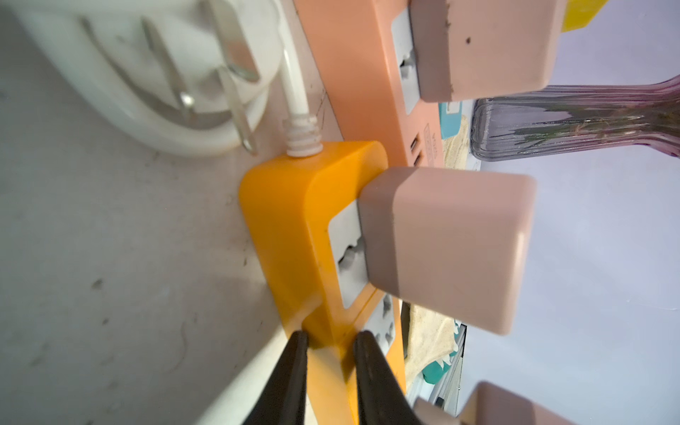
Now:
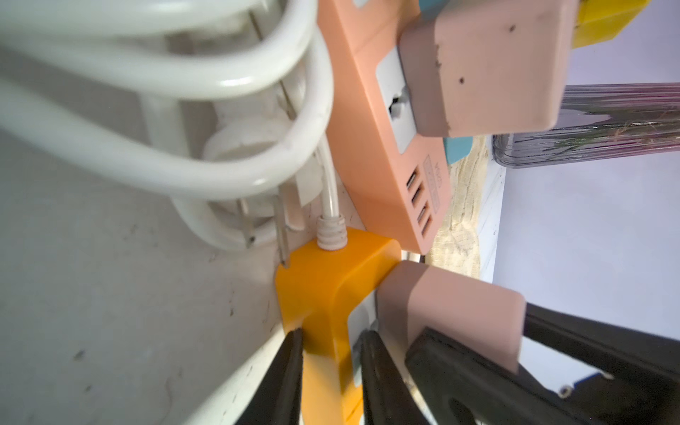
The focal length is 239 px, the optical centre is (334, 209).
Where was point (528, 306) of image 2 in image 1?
moved
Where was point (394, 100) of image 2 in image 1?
[403, 62]
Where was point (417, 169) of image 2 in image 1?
[418, 135]
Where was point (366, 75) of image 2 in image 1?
[384, 27]
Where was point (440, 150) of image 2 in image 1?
[436, 121]
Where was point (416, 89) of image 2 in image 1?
[423, 53]
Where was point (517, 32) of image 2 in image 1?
out of view
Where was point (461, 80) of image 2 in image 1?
[468, 40]
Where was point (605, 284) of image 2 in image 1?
[564, 269]
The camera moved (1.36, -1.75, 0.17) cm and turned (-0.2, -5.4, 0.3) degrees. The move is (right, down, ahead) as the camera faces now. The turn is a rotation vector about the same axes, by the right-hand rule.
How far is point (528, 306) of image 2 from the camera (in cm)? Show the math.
In image 1: it moved, so can't triangulate
Depth ≈ 9.2 cm
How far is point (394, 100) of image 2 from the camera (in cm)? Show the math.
In image 1: (403, 62)
Lens distortion: small, but non-square pixels can throw off triangulation
Depth ≈ 9.4 cm
